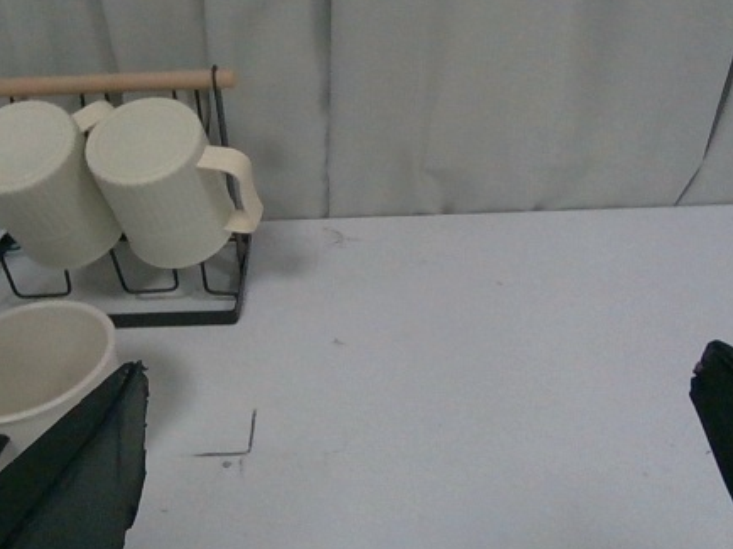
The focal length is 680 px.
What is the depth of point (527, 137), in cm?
58.8
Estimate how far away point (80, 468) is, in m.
0.079
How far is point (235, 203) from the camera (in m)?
0.479
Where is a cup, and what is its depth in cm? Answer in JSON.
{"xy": [21, 156], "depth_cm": 41.4}
